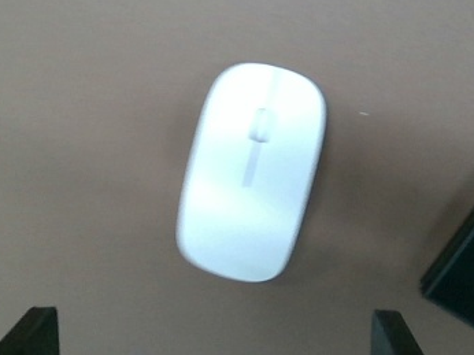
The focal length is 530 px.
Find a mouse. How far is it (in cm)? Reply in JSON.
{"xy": [259, 139], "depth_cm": 25.4}
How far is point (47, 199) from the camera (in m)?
0.298
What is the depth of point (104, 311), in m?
0.307
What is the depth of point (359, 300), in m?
0.286
